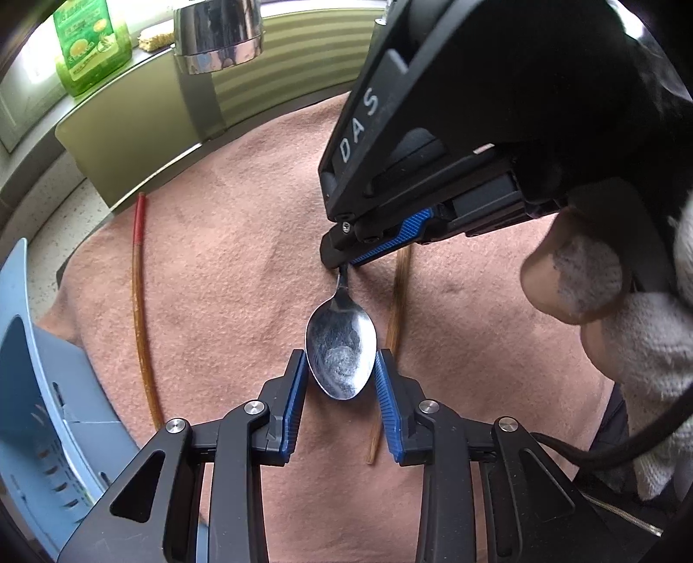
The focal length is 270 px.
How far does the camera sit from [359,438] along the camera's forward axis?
0.12 m

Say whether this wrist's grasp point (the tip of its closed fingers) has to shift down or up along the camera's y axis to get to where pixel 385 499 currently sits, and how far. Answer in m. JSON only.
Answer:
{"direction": "down", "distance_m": 0.080}

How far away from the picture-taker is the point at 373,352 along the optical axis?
123 millimetres

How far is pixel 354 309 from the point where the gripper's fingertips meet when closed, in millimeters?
25

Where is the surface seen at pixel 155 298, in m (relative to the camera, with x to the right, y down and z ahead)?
(-0.111, 0.006, 0.131)

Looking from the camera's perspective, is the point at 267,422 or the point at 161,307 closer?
the point at 267,422

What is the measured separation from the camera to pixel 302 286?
0.14m

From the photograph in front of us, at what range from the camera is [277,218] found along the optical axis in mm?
152

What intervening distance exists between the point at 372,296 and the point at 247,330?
0.07 meters

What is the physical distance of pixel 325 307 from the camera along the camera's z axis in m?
0.13

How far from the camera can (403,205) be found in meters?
0.08

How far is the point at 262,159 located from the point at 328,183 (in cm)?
12.0

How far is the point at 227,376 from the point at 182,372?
0.03m

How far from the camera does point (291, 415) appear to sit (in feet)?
0.26

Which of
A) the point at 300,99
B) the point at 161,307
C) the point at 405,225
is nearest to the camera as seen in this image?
the point at 405,225

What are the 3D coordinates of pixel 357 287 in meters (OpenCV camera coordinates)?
(0.009, 0.000, 0.145)

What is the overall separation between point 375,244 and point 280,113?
0.688 feet

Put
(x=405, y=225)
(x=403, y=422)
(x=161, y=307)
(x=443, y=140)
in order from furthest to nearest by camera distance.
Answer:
(x=161, y=307) > (x=405, y=225) > (x=403, y=422) > (x=443, y=140)

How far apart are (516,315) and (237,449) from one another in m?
0.18

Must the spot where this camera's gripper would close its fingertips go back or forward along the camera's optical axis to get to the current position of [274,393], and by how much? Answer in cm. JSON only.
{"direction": "back", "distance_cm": 4.4}

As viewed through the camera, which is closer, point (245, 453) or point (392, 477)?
point (245, 453)

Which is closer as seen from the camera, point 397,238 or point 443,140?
point 443,140

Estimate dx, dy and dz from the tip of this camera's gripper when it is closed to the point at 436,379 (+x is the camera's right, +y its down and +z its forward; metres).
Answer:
(0.052, 0.016, 0.004)

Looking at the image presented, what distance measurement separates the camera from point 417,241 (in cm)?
11.1

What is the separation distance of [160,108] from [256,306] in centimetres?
19.1

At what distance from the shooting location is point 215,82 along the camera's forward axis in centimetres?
16.4

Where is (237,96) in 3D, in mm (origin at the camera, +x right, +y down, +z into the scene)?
(-100, -183, 193)
